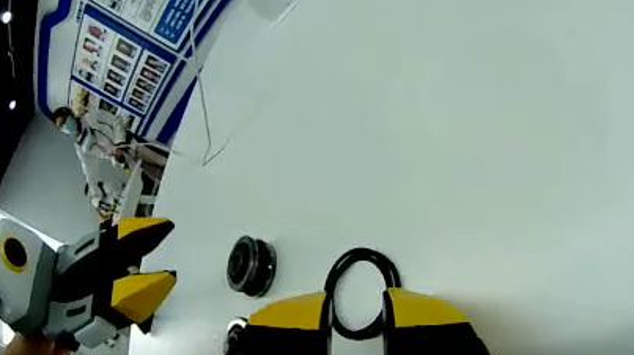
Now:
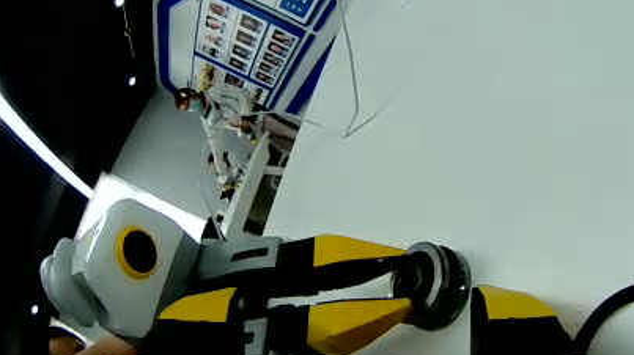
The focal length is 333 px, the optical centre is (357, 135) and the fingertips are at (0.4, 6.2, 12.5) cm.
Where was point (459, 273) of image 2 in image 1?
[266, 256]
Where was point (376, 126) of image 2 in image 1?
[229, 153]
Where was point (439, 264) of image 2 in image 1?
[252, 250]
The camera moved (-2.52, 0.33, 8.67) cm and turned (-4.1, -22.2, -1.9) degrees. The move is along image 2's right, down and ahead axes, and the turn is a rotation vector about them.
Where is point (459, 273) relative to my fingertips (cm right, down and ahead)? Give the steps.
In image 1: (266, 256)
Lens distortion: too large to triangulate
Estimated depth ≈ 13.6 cm
Right of the camera ≈ 4.6 cm
Down from the camera ≈ 6.2 cm
From the fingertips = (right, down, depth) - fingertips = (4.6, 6.2, 13.6) - (0.4, 6.2, 12.5) = (4.2, 0.0, 1.1) cm
Is that point where the fingertips would close? maybe
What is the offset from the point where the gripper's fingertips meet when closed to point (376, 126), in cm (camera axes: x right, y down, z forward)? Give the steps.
In image 1: (229, 153)
Lens distortion: too large to triangulate
Estimated depth ≈ 34.5 cm
Right of the camera = (x - centre x) * depth / focal length = (376 - 357) * 34.5 / 333 = 2.0 cm
Down from the camera = (y - centre y) * depth / focal length = (126 - 135) * 34.5 / 333 = -0.9 cm
From the fingertips = (right, down, depth) - fingertips = (2.0, -0.9, 34.5) - (0.4, 6.2, 12.5) = (1.6, -7.1, 22.0) cm
Is that point where the fingertips would close? no
